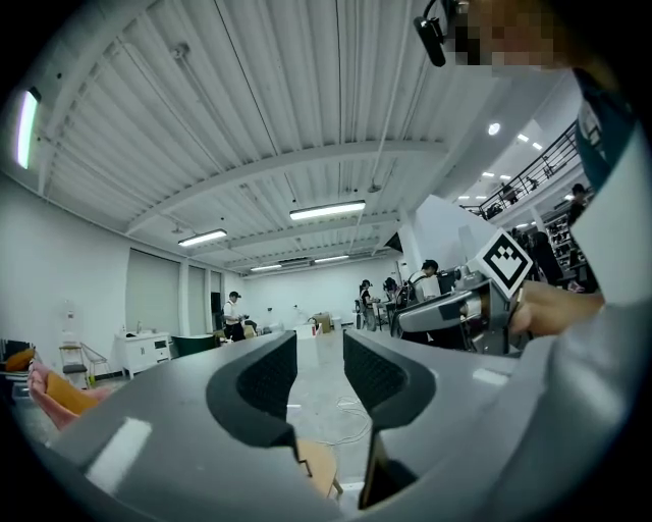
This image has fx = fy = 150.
Input: Estimate how far from the lens the surface at (356, 211) is. Give it in feet. Reply in plain English.
Output: Its depth is about 10.4 feet.
Input: Estimate the true distance between the surface at (354, 179) and the surface at (245, 221). Give it in feet. Reply in plain English.
Output: Somewhere around 7.2 feet.
Input: Of the surface at (393, 160) and the surface at (354, 179), which is a longer way from the camera? Reply in plain English.
Output: The surface at (354, 179).
